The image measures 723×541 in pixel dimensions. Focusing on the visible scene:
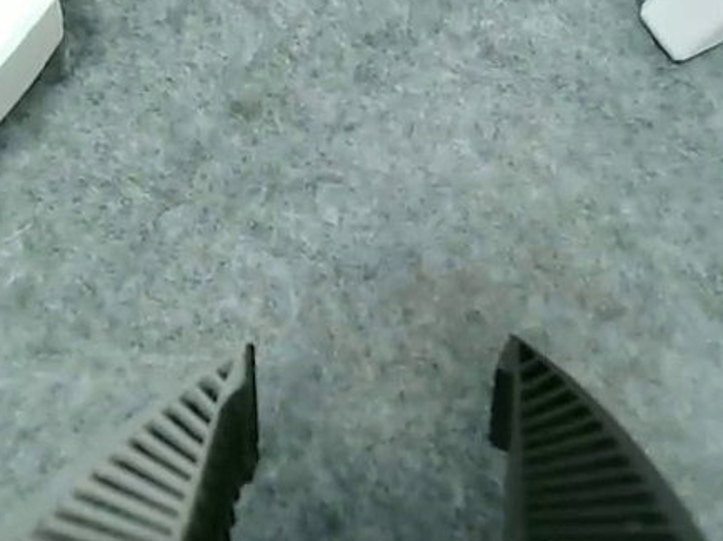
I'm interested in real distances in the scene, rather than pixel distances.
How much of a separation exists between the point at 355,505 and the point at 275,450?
0.063 feet

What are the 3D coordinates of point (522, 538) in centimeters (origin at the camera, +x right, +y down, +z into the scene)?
(1.7, 2.9, 8.5)

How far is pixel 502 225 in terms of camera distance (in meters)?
0.170

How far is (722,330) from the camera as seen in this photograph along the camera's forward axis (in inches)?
7.12

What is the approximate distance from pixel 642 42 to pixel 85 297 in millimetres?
150

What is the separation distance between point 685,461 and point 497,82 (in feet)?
0.309

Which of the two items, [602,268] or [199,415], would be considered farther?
[602,268]

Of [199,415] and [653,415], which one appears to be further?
[653,415]

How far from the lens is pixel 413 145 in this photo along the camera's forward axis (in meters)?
0.169

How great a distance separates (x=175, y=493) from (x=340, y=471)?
6.3 cm

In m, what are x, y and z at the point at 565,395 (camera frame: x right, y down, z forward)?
(0.029, 0.018, 0.110)

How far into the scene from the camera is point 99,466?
9.4 centimetres

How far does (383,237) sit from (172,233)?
4.5 centimetres

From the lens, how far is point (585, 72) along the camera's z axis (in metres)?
0.188

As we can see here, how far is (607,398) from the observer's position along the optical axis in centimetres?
16.9

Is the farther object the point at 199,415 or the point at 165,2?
the point at 165,2

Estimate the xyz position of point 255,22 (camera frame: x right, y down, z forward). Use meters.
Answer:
(-0.024, -0.055, 0.165)

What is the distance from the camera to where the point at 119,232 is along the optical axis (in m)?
0.146

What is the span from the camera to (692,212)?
18.6 centimetres

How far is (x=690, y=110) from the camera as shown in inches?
7.63
